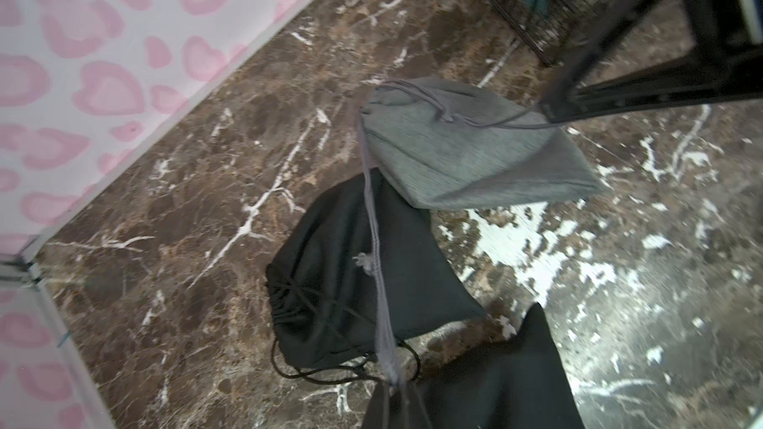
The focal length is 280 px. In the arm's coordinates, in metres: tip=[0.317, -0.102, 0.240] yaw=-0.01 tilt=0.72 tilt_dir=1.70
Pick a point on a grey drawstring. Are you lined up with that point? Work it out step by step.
Grey drawstring: pixel (370, 228)
Spot straight below the gripper: (416, 339)
Offset right in the picture ≈ -0.041 m
Offset up in the picture ≈ 0.097 m
Picture right, in the arm's axes = (cos(yaw), sin(yaw)) = (cos(-0.01), sin(-0.01)) = (1.000, -0.010)
Picture up, in the arm's axes = (-sin(yaw), cos(yaw)) = (0.010, 1.000)
Move = offset right × picture right + offset up × picture up = -0.041 × (1.000, -0.010) + 0.097 × (0.010, 1.000) = (-0.040, 0.097) m
Goal = tip + move = (0.317, -0.102) + (-0.040, 0.097) = (0.277, -0.005) m
Length of the move = √((-0.040)² + 0.097²) = 0.105 m
Lined up (within 0.02 m)? 0.105 ≥ 0.02, so no
